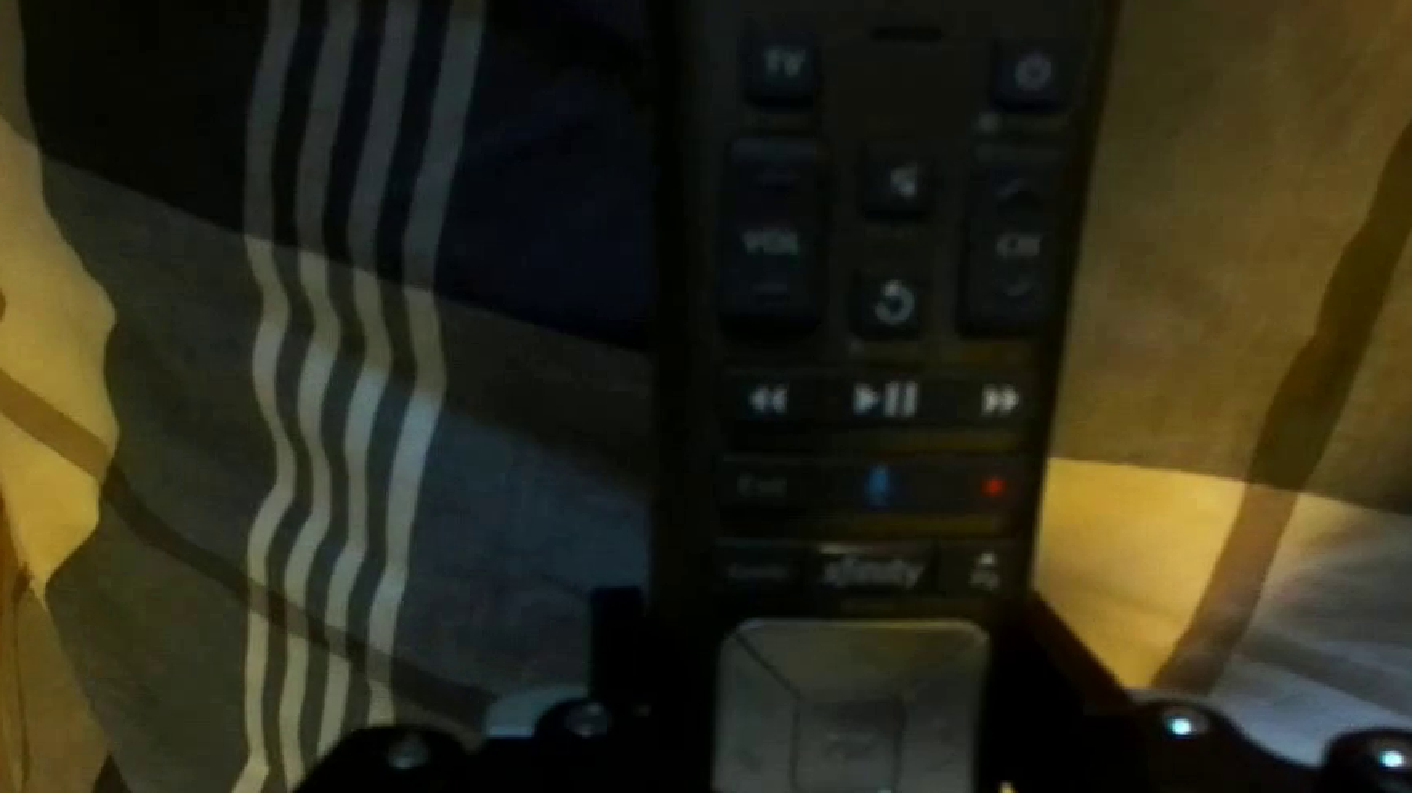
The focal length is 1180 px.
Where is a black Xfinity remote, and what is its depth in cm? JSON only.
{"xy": [877, 93], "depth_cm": 12.2}
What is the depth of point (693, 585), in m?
0.14
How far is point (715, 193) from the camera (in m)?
0.12
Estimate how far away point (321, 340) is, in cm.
20.9
